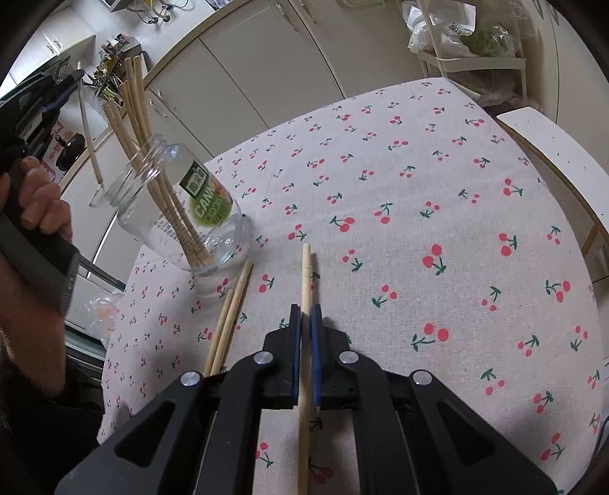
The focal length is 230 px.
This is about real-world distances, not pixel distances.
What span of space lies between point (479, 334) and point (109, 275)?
100.8 cm

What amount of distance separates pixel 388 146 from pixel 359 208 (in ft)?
0.23

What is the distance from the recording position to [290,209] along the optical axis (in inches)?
7.61

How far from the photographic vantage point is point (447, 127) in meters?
0.15

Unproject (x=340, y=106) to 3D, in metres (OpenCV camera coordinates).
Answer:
(0.042, -0.183, 0.244)

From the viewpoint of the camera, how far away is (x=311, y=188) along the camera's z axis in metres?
0.19

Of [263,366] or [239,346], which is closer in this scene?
[263,366]

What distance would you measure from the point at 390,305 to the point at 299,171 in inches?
6.08

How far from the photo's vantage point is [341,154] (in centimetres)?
19.9

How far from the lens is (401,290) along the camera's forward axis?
0.12m

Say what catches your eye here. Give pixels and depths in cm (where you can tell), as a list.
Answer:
- glass jar [183,217]
- cherry-print tablecloth [419,190]: 14.1 cm
- white bench [552,152]

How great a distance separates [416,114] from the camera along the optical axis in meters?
0.18

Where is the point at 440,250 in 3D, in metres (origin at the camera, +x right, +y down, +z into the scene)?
(0.074, -0.003, 0.115)

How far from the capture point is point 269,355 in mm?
78

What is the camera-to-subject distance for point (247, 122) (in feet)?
3.05

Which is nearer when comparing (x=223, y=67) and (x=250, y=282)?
(x=250, y=282)

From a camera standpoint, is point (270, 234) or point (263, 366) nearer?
point (263, 366)

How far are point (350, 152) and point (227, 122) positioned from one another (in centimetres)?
99.0
